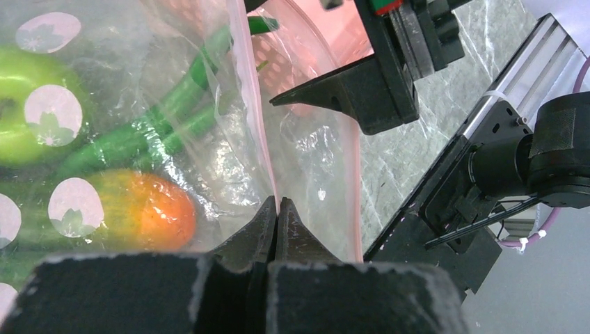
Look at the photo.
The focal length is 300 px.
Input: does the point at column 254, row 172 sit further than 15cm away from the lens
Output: yes
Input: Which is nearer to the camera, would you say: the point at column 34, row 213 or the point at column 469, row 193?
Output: the point at column 34, row 213
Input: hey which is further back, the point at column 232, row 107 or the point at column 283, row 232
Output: the point at column 232, row 107
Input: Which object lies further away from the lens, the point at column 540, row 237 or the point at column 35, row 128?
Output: the point at column 540, row 237
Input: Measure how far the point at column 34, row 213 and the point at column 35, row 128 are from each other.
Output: 5.8cm
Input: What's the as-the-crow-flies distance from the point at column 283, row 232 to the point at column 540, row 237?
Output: 40.8cm
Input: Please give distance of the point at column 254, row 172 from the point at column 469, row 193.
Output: 24.2cm
